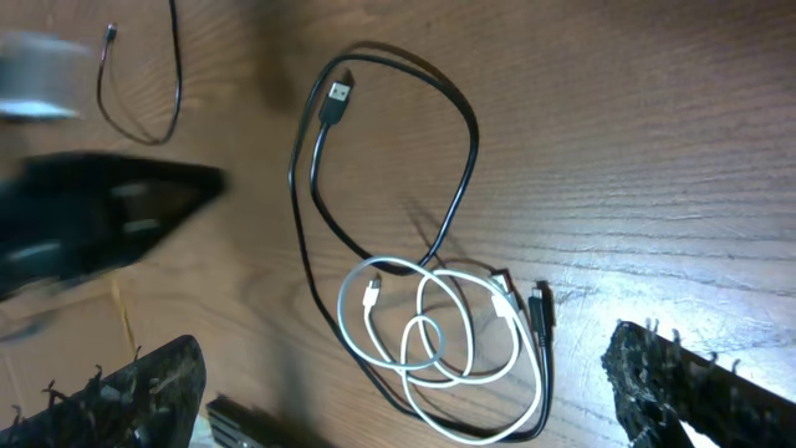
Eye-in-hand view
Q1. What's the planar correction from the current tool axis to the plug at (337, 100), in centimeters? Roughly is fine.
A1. Left 4 cm and up 3 cm.

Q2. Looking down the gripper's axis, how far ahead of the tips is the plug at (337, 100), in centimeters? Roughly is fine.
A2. About 23 cm.

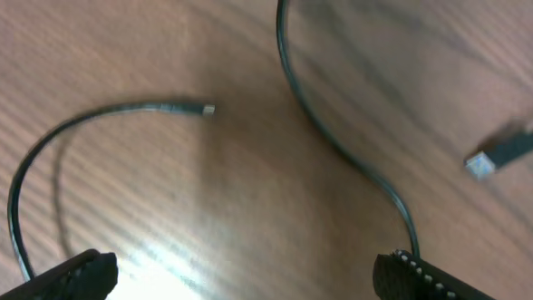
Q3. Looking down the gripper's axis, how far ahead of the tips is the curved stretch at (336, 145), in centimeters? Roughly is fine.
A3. About 11 cm.

